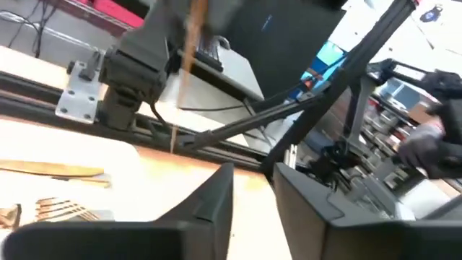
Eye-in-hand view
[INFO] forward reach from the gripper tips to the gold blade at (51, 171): 14.4 cm
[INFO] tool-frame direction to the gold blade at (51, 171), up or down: down
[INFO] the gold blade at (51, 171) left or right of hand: left
